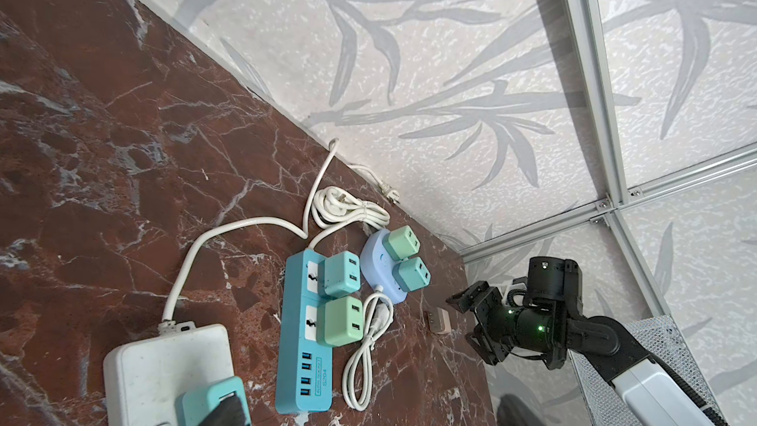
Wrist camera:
If you stood opposite the camera facing the lens, which side is the teal adapter at (198, 402) on, right or left?
Answer:
right
If two balls were rolled at equal speed straight from the camera, one to the teal adapter at (198, 402) and one to the teal plug at (410, 271), which object would be hit later, the teal adapter at (198, 402) or the teal plug at (410, 271)?
Answer:
the teal plug
Moving the teal adapter at (198, 402) away from the photo's centre by pulling: which side is the puller on, right or left?
Answer:
left
Flicking between left and right images of a stereo camera here, which would appear to jump more: the teal plug at (410, 271) or the teal adapter at (198, 402)?
Answer:
the teal adapter
If you rotated this photo by 180 degrees, would the teal adapter at (198, 402) be the lower of the two, compared with the teal plug at (410, 271)?
Answer:
no
